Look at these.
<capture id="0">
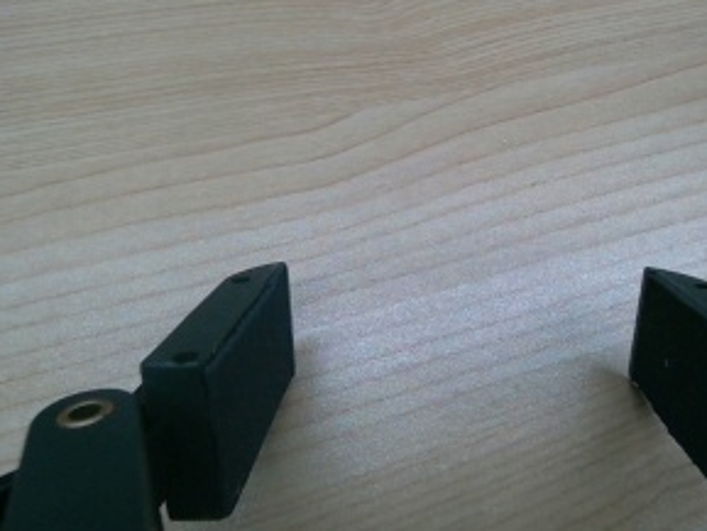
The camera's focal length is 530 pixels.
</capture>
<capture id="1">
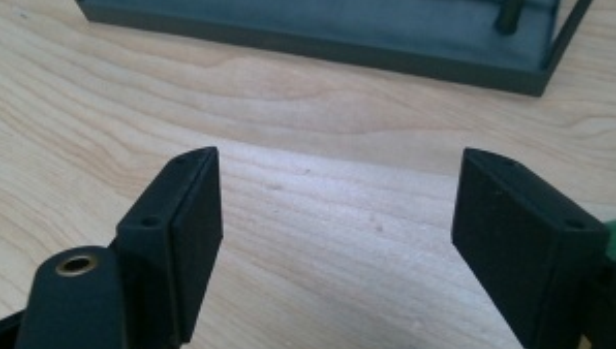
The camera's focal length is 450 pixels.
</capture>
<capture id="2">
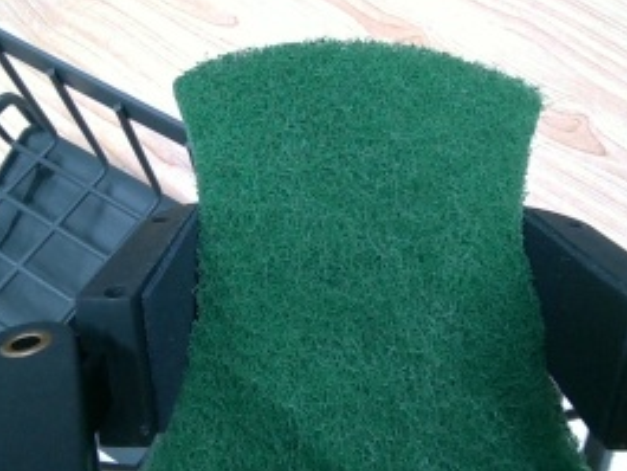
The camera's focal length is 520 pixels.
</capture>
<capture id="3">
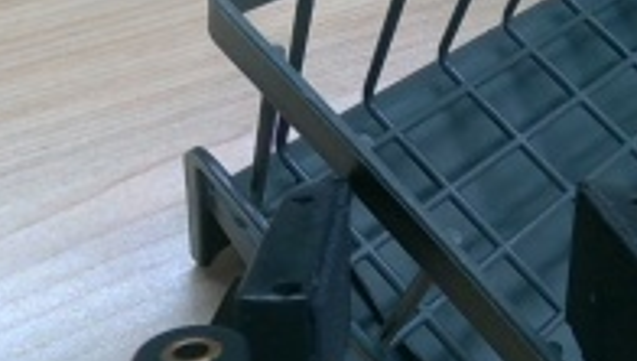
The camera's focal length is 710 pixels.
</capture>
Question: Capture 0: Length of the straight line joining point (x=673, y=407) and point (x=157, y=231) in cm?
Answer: 11.4 cm

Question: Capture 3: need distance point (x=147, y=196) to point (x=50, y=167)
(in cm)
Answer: 2.8 cm

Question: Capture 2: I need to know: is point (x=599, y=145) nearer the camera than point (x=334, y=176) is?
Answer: no

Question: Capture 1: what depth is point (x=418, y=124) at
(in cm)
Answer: 18.2 cm

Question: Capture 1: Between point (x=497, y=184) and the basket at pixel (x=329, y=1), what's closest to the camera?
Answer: point (x=497, y=184)

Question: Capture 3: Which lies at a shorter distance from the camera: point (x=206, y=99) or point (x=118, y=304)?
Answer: point (x=118, y=304)

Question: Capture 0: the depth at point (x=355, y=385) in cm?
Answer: 11.0 cm

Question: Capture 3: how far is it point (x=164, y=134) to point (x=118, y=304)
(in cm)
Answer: 5.4 cm

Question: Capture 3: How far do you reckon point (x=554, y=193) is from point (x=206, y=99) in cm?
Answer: 11.1 cm

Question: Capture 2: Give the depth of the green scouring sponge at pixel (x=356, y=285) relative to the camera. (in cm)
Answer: 8.0 cm

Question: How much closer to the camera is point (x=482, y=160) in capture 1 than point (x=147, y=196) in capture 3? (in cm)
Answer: 11.0 cm

